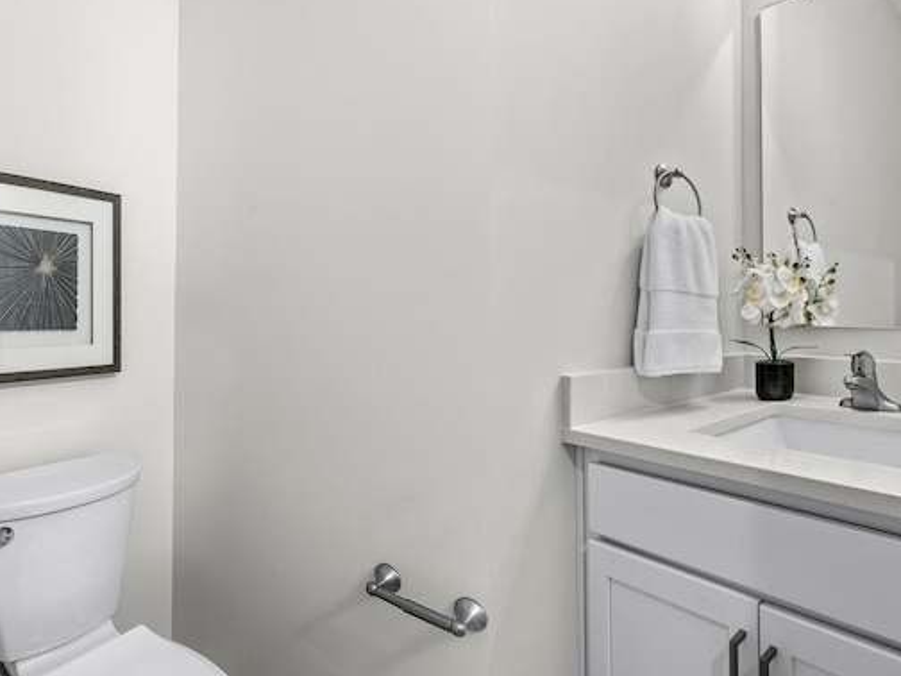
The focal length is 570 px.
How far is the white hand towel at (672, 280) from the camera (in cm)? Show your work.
Opposite edges: (662, 206), (670, 376)
True size ~ 36.0 cm
Apparent size = sqrt((670 - 662)**2 + (376 - 206)**2) = 170 px
Depth = focal length * true size / apparent size = 570 * 36.0 / 170 = 120.7 cm
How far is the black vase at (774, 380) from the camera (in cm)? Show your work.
Opposite edges: (774, 359), (774, 401)
True size ~ 10.4 cm
Apparent size = 401 - 359 = 42 px
Depth = focal length * true size / apparent size = 570 * 10.4 / 42 = 141.1 cm
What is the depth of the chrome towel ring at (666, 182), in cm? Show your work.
Opposite edges: (658, 164), (658, 209)
True size ~ 10.3 cm
Apparent size = 209 - 164 = 45 px
Depth = focal length * true size / apparent size = 570 * 10.3 / 45 = 130.5 cm
